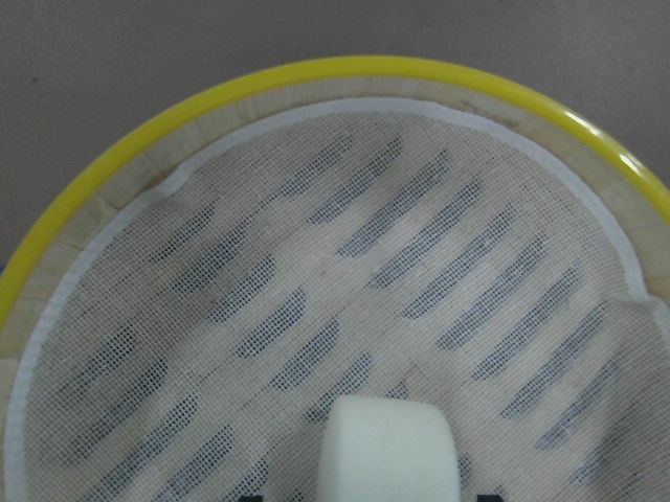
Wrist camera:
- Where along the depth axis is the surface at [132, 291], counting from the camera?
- Roughly 15.7 centimeters
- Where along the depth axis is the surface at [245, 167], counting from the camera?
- Roughly 16.5 centimeters
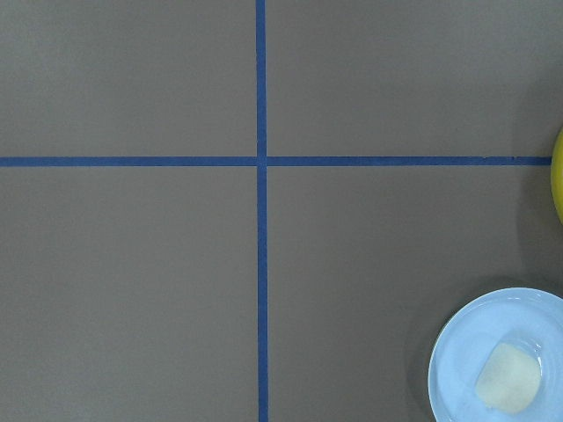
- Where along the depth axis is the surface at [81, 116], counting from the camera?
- Roughly 42.0 centimeters
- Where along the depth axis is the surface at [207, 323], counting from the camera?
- Roughly 42.1 centimeters
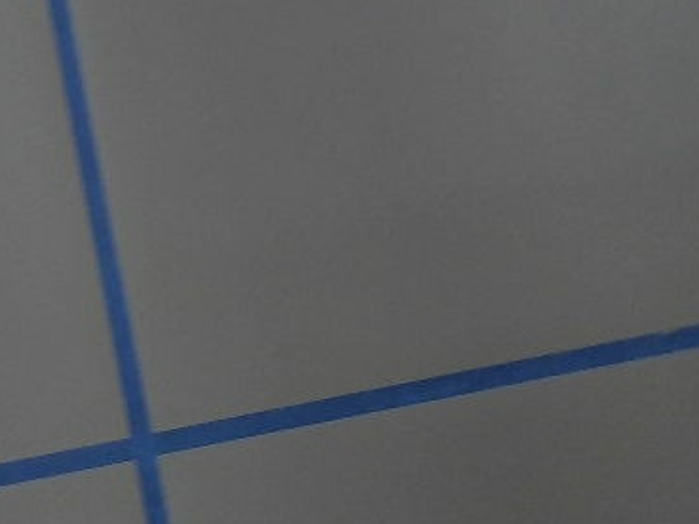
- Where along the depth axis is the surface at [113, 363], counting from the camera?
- Roughly 40.8 centimeters
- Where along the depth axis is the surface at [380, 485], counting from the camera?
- Roughly 40.6 centimeters
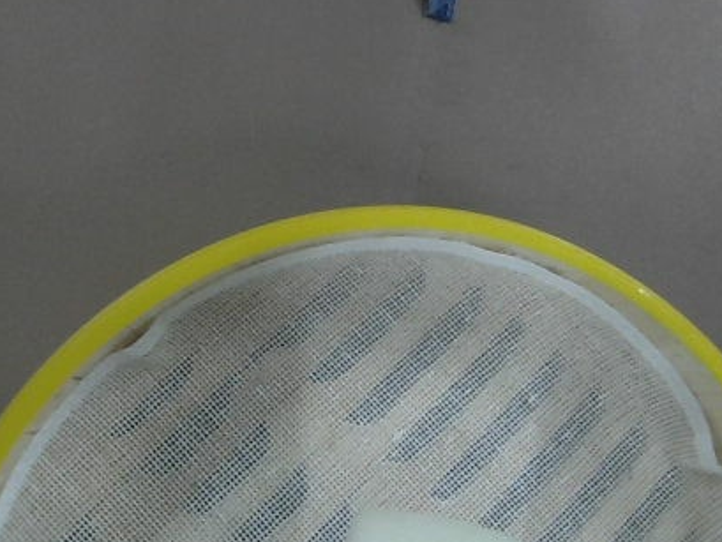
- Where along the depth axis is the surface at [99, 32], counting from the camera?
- Roughly 26.6 centimeters
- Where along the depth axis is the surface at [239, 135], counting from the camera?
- Roughly 26.6 centimeters
